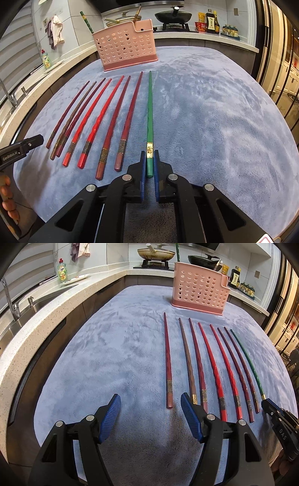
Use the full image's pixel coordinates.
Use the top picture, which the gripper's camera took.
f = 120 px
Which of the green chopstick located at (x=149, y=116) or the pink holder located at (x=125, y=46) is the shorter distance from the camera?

the green chopstick

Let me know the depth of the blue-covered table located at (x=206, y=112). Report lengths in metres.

0.152 metres

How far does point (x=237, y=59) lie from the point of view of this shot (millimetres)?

639 millimetres

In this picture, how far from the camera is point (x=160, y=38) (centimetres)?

63.2 centimetres

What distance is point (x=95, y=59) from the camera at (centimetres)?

72.7 centimetres

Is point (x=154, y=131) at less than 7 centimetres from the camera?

no

